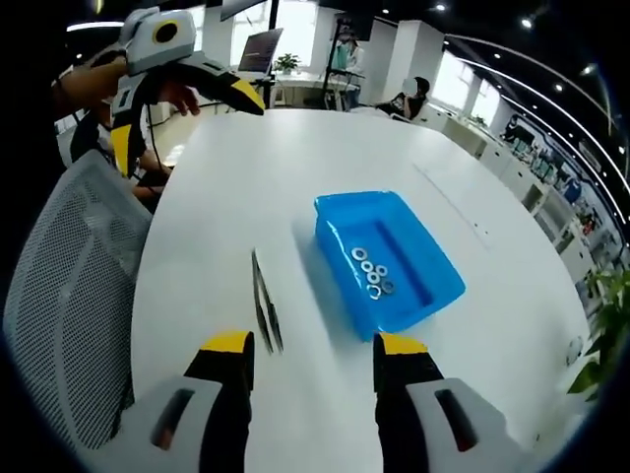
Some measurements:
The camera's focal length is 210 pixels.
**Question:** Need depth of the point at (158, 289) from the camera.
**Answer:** 185 millimeters

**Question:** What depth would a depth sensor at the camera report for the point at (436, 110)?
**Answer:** 2345 millimeters

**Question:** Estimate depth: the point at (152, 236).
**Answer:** 231 millimeters

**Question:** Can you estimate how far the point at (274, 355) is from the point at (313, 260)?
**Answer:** 118 millimeters

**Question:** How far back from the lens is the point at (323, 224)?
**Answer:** 237 millimeters

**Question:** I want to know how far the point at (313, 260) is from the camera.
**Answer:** 245 millimeters

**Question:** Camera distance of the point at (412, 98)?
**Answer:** 1670 millimeters

